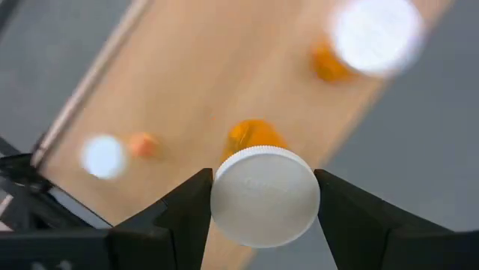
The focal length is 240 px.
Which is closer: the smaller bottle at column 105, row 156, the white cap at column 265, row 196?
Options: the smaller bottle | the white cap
the white cap

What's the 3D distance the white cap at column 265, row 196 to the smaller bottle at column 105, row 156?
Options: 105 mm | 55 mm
105 mm

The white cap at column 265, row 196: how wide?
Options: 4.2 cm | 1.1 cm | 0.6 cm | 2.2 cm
4.2 cm

